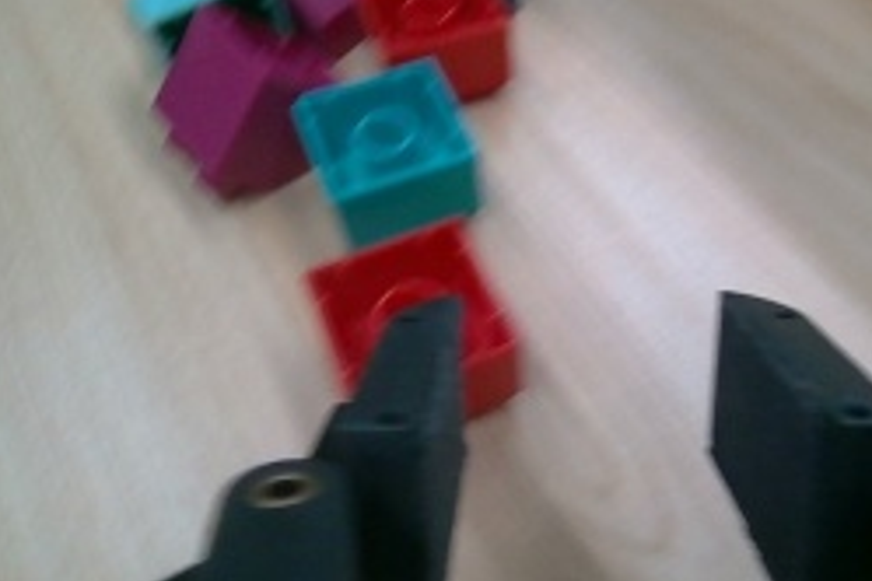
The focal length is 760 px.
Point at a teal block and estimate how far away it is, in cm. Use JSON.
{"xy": [386, 138], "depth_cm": 17.0}
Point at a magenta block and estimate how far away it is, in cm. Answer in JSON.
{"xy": [243, 71], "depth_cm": 16.6}
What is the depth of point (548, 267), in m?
0.170
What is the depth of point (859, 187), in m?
0.181
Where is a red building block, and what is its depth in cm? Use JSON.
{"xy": [432, 5], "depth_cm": 19.3}
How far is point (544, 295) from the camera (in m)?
0.166
